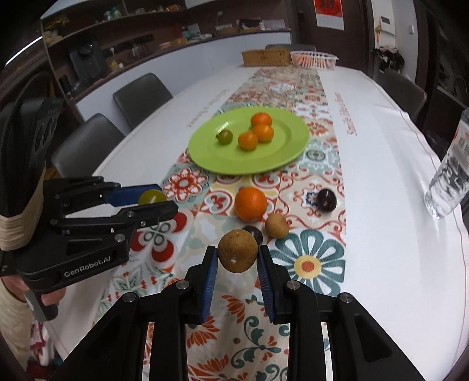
the green plate camera distance ... 292 millimeters.
the wicker box seen at (272, 57) observed depth ... 716 millimeters.
width of the round brown russet-skinned fruit seen at (236, 249) in scene ... 28 millimeters.
